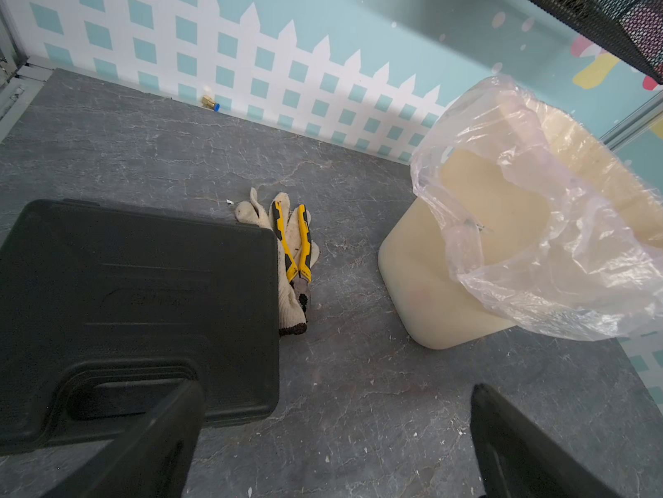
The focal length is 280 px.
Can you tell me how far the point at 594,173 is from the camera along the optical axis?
0.347m

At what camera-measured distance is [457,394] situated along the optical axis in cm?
39.2

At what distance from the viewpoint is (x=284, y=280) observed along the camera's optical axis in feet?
1.119

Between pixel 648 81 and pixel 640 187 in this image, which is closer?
pixel 640 187

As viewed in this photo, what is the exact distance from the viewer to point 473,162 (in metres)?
0.243

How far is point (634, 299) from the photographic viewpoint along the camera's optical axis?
7.29 inches

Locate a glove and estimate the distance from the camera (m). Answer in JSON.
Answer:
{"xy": [296, 310], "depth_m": 0.330}

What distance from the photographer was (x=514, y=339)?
1.607 feet

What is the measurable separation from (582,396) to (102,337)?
698mm

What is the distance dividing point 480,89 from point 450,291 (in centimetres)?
19.8

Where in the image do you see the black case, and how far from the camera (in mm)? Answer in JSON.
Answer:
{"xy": [105, 301], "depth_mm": 233}

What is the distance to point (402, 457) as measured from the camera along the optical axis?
1.068ft

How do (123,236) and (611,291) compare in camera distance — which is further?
(123,236)

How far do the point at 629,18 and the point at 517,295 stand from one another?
0.552 m

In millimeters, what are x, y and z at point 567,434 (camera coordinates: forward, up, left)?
(435, -269, -368)

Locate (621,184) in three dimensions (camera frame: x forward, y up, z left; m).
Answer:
(0.328, 0.073, -0.349)

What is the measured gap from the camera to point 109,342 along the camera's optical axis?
22.1 cm

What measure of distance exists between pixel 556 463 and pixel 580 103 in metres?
0.845

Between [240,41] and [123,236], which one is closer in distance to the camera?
[123,236]
